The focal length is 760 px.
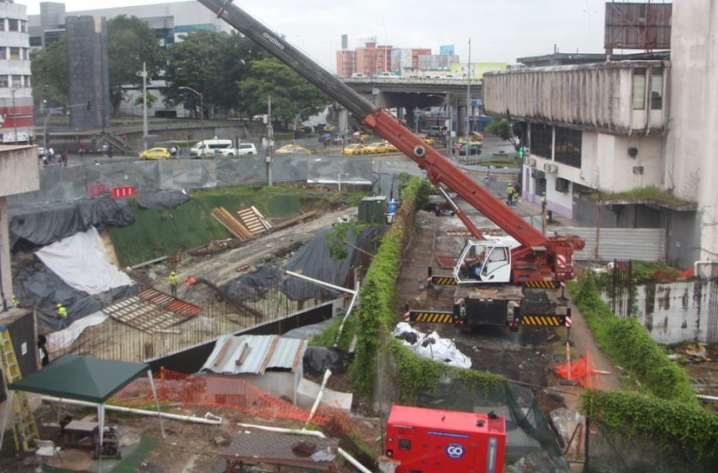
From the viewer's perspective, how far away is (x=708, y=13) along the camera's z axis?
2581 centimetres

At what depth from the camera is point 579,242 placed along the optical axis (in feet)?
75.5

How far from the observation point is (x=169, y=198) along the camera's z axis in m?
35.7

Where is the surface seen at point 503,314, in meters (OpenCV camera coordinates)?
(3.68, 1.98, 19.28)

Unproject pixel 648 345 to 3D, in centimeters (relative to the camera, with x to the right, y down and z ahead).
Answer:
(662, 249, 1739)

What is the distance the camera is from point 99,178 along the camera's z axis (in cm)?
3469

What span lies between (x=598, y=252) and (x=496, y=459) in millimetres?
17641

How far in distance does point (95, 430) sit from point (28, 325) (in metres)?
3.00

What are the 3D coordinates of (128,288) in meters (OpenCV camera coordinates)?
(-8.71, 1.97, 28.73)

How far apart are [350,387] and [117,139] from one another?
53131 millimetres

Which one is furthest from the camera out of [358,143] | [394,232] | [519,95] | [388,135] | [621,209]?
[358,143]

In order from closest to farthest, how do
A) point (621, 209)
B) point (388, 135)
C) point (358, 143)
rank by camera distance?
point (388, 135), point (621, 209), point (358, 143)

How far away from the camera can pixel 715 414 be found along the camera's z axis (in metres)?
12.8

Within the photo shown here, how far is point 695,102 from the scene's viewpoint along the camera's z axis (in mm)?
26578

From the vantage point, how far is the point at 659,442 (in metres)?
13.1

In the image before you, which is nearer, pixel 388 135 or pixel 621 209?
pixel 388 135

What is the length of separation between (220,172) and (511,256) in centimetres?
2164

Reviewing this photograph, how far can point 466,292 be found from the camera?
2033 centimetres

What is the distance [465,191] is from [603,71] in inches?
412

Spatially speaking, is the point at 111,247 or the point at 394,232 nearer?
the point at 394,232

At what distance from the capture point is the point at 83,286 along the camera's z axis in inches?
1129

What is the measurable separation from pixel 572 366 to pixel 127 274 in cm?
1964

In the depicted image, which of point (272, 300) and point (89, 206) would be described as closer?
point (272, 300)
